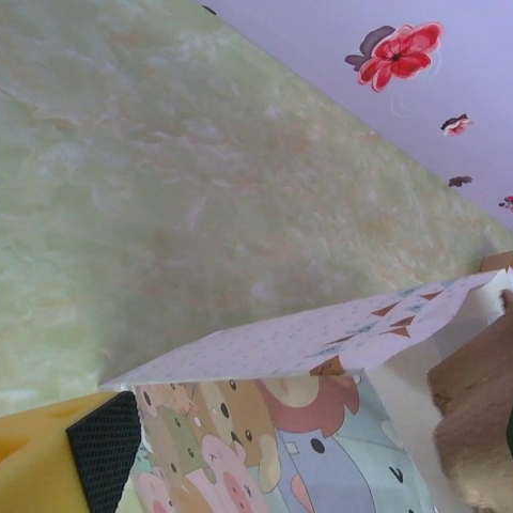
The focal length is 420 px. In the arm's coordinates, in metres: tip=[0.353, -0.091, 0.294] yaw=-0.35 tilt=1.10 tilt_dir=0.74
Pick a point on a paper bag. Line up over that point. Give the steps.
Paper bag: at (294, 378)
Going straight down, the gripper lands at: (54, 412)
Gap right in the image ≈ 0.037 m
Gap up in the image ≈ 0.009 m
Image right, in the arm's axes = (cos(yaw), sin(yaw)) = (cos(-0.35), sin(-0.35)) = (0.939, -0.343)
Image up, in the arm's axes = (-sin(yaw), cos(yaw)) = (0.343, 0.939)
Move = gap right × image right + gap up × image up = 0.037 × (0.939, -0.343) + 0.009 × (0.343, 0.939) = (0.038, -0.004) m
Target = tip + move = (0.353, -0.091) + (0.038, -0.004) = (0.391, -0.095) m
Length of the move = √(0.038² + (-0.004)²) = 0.038 m
Already lined up (within 0.02 m)? 0.038 ≥ 0.02, so no
